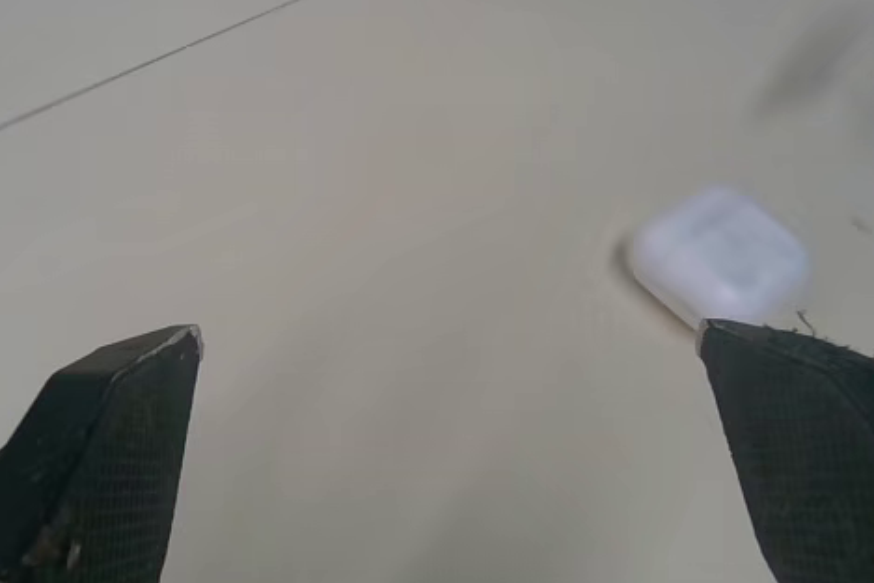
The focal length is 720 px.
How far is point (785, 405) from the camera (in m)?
0.080
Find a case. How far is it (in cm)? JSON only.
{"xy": [720, 254], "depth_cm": 22.8}
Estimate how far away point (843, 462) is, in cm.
7.0
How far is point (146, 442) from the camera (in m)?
0.078
